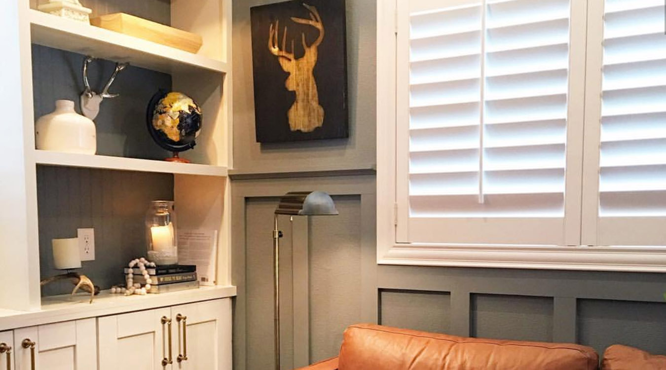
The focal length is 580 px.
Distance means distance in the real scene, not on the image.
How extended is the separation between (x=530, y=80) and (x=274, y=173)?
1.16 m

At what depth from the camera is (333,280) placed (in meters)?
2.50

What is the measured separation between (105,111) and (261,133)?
69 cm

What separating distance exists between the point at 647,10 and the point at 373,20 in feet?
3.30

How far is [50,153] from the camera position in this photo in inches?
79.6

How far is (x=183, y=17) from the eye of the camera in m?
2.83

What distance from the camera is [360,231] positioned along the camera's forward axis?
2439 millimetres

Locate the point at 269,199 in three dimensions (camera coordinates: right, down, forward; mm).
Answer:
(-295, 67, 2676)

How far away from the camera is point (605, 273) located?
2000 mm

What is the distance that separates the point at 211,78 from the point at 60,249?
105 centimetres

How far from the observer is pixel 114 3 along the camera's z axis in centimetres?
258

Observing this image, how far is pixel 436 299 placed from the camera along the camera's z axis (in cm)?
229

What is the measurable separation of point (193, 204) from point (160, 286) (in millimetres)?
503

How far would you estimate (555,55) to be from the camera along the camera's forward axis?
207 centimetres

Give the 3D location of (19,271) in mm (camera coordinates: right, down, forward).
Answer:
(-1060, 293, 1961)

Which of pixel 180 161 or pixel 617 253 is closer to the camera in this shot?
pixel 617 253

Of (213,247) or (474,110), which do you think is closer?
(474,110)

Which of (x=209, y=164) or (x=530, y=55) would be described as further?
(x=209, y=164)

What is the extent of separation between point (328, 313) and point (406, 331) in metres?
0.47

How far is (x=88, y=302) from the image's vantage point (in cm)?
215

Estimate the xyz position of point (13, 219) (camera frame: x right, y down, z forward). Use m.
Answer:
(-1.10, 0.12, 1.99)
